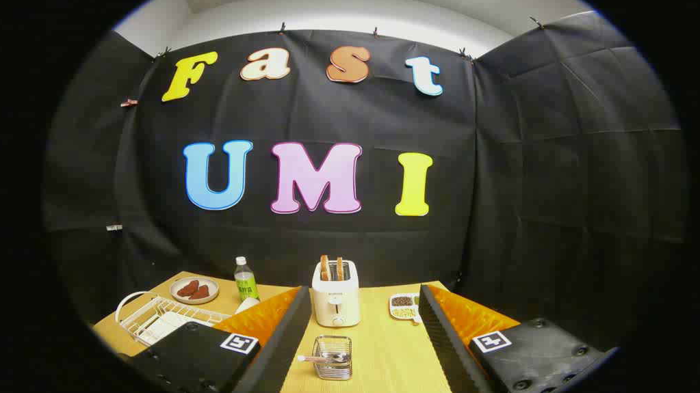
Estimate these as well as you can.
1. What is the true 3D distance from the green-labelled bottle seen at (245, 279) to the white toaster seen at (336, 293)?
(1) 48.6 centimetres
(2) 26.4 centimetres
2
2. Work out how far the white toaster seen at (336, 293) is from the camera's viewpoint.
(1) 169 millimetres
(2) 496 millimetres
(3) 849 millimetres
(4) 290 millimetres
2
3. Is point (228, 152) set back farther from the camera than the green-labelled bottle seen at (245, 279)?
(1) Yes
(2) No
1
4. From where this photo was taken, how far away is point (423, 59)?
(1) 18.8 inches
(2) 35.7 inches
2
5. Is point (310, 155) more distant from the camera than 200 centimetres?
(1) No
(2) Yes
1
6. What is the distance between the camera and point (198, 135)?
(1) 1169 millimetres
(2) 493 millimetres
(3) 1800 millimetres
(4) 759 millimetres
4
